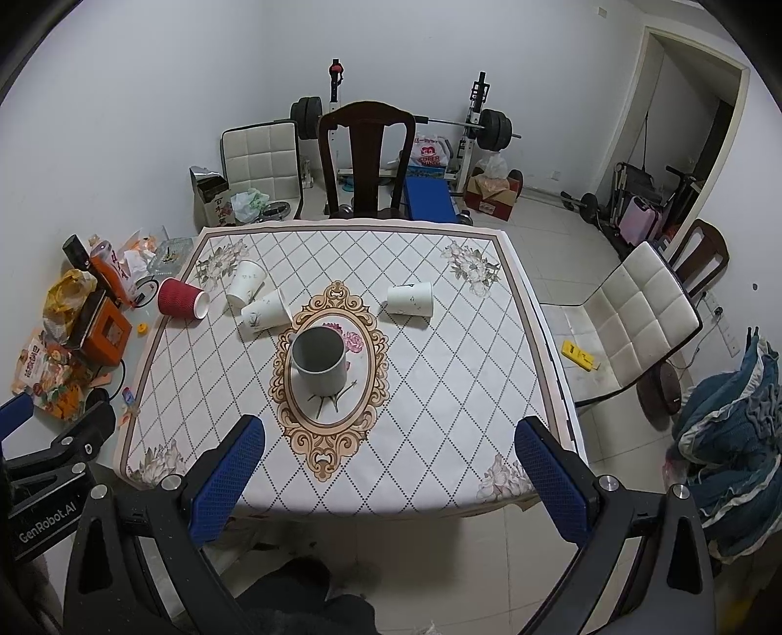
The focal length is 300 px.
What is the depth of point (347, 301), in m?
0.627
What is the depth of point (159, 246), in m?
0.667
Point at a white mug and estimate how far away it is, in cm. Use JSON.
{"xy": [318, 353], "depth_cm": 48.1}
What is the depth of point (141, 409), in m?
0.445
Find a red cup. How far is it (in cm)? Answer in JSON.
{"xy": [183, 301], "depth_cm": 52.6}
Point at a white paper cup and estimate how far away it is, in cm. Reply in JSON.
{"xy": [408, 298], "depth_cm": 57.1}
